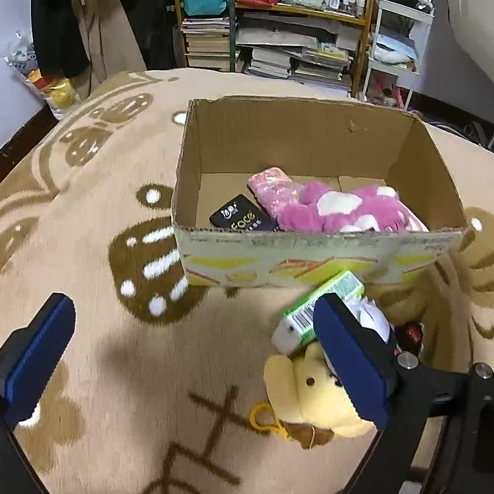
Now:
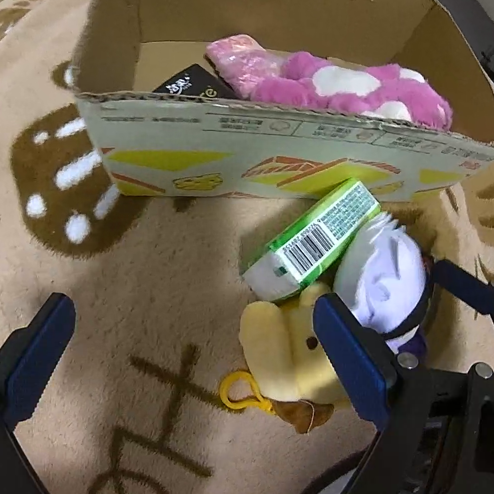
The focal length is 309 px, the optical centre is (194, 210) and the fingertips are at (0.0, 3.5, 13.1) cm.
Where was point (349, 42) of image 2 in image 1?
[353, 162]
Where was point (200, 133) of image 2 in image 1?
[242, 248]
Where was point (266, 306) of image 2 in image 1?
[282, 358]
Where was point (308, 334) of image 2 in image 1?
[308, 376]
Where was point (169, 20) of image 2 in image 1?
[221, 159]
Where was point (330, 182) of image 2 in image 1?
[330, 272]
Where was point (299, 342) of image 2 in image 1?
[302, 381]
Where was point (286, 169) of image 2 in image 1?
[297, 266]
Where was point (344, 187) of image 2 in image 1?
[338, 275]
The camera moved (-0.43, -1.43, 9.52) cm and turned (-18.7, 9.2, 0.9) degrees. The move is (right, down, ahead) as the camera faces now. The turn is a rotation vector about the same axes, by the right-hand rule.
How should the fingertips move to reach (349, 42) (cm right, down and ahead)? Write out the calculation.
In image 1: (353, 162)
Lens distortion: too large to triangulate
Depth ≈ 21.7 cm
Right of the camera ≈ 13.6 cm
Down from the camera ≈ -14.7 cm
Offset = (right, down, depth) - fingertips = (13.6, -14.7, 21.7) - (0.0, 3.5, 13.1) = (13.6, -18.2, 8.6) cm
Between the fingers? no
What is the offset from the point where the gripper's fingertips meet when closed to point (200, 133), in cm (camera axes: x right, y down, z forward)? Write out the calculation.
In image 1: (242, 248)
Lens distortion: too large to triangulate
Depth ≈ 11.7 cm
Right of the camera = (x - centre x) · depth / focal length = (200 - 194) · 11.7 / 309 = 0.2 cm
Down from the camera = (y - centre y) · depth / focal length = (133 - 210) · 11.7 / 309 = -2.9 cm
Offset = (right, down, depth) - fingertips = (0.2, -2.9, 11.7) - (0.0, 3.5, 13.1) = (0.2, -6.4, -1.4) cm
Between the fingers? no
